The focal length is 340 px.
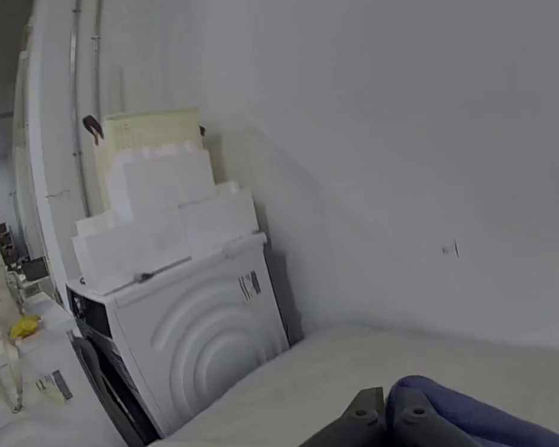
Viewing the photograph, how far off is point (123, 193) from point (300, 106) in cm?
59.5

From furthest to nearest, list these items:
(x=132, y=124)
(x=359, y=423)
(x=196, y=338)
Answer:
1. (x=132, y=124)
2. (x=196, y=338)
3. (x=359, y=423)

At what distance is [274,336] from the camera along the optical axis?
1.134 metres

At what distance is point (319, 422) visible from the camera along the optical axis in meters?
0.627

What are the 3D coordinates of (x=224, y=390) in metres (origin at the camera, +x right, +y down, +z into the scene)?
(-0.194, 0.494, 0.959)

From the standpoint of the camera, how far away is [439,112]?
0.747 metres

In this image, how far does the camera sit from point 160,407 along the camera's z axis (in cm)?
80.8

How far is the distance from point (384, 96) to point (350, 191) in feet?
0.972

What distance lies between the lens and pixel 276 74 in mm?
1109

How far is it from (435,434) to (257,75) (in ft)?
4.141

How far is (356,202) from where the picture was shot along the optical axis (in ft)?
3.239

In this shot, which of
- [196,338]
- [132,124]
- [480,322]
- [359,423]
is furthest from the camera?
[132,124]

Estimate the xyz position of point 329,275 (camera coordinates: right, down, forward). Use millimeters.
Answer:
(166, 177, 1133)

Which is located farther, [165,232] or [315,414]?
[165,232]

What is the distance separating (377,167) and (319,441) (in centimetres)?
90.2

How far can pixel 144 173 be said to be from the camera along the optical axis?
0.911 metres

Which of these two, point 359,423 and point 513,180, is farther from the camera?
point 513,180

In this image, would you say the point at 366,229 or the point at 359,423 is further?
the point at 366,229

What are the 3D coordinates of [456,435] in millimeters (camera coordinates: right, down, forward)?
(40, 53, 64)

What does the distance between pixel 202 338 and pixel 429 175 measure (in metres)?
0.770

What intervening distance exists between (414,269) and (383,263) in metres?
0.101

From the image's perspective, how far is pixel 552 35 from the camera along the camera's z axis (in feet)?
1.654

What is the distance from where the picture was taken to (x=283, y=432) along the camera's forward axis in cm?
62.5
